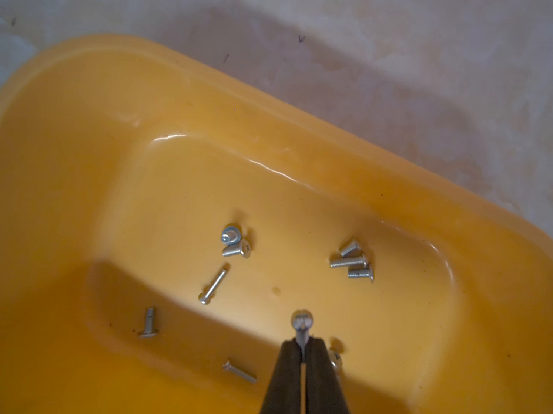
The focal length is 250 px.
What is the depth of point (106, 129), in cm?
12.6
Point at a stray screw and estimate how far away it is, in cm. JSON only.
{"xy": [227, 365], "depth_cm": 15.8}
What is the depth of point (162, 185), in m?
0.154
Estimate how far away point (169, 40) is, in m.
0.156
